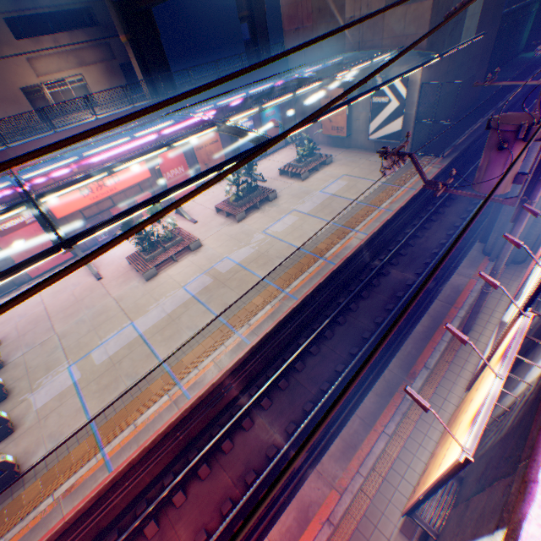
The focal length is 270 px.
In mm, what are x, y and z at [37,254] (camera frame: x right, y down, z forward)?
(-5374, -361, 6242)

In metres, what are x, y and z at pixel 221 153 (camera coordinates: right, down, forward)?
(-4.21, -10.13, 23.41)

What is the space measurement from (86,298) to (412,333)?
1676cm

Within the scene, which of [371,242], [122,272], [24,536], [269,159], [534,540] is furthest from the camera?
[269,159]

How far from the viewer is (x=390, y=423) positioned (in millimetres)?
8305

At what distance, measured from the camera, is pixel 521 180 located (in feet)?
20.7

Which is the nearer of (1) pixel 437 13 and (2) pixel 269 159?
(1) pixel 437 13

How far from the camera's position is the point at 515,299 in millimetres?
7035

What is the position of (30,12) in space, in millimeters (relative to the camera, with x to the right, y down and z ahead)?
(-23407, -25135, 26328)

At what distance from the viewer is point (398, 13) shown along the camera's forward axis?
17359mm

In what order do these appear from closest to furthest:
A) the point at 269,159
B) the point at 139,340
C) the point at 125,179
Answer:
1. the point at 139,340
2. the point at 125,179
3. the point at 269,159

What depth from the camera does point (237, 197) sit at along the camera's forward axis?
749 inches

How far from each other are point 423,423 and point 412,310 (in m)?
5.54

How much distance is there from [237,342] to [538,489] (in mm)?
9981

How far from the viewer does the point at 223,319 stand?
12570 millimetres

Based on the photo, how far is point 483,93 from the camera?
30141 mm

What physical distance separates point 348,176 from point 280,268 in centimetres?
1117

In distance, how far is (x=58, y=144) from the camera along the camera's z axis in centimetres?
151

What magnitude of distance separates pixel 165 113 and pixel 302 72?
9865 mm

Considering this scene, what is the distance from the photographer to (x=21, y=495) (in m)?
8.62

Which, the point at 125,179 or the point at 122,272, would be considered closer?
the point at 122,272

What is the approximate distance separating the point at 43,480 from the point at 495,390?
502 inches

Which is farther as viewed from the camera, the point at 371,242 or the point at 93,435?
the point at 371,242
